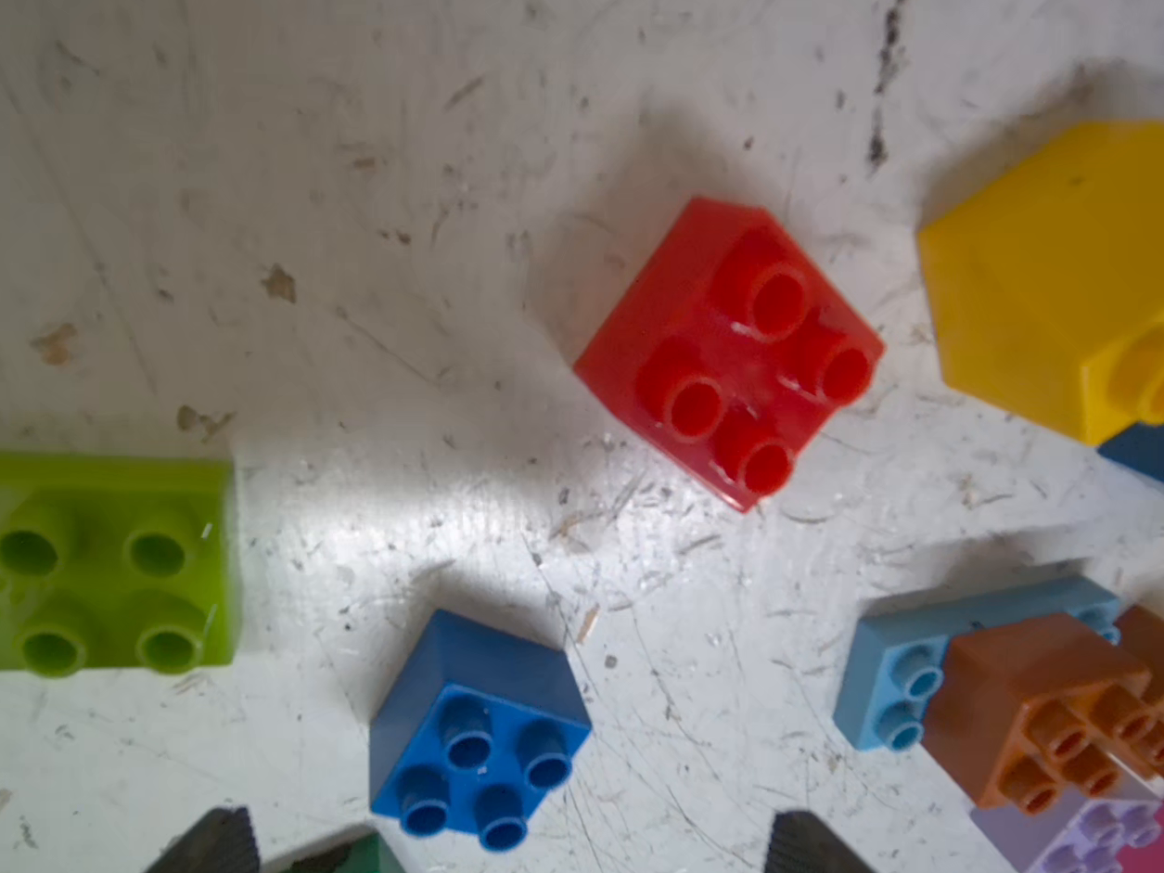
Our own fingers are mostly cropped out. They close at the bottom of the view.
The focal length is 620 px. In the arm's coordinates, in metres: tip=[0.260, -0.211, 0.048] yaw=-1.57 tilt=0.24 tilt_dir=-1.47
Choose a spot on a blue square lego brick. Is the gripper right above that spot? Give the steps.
Blue square lego brick: at (480, 726)
Going straight down, the gripper lands at: (491, 759)
Offset right in the picture ≈ -0.002 m
Offset up in the picture ≈ 0.008 m
Picture right, in the arm's axes = (cos(yaw), sin(yaw)) = (cos(-1.57), sin(-1.57)) = (0.001, -1.000)
Picture up, in the arm's axes = (-sin(yaw), cos(yaw)) = (1.000, 0.001)
Move = offset right × picture right + offset up × picture up = -0.002 × (0.001, -1.000) + 0.008 × (1.000, 0.001) = (0.008, 0.002) m
Target = tip + move = (0.260, -0.211) + (0.008, 0.002) = (0.268, -0.209) m
Length of the move = √(0.008² + 0.002²) = 0.008 m
Lined up (within 0.02 m)? 0.008 < 0.02, so yes
